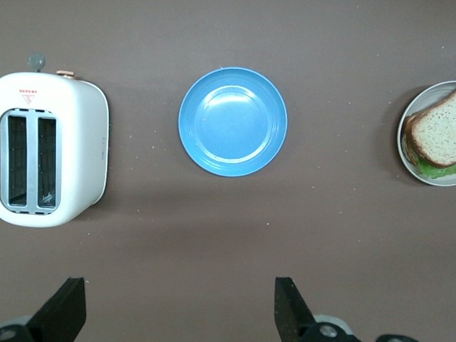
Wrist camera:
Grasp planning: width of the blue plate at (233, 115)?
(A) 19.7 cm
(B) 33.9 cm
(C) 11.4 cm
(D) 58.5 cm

(A)

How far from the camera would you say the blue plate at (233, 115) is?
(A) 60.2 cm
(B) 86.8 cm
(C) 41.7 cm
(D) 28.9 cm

(A)

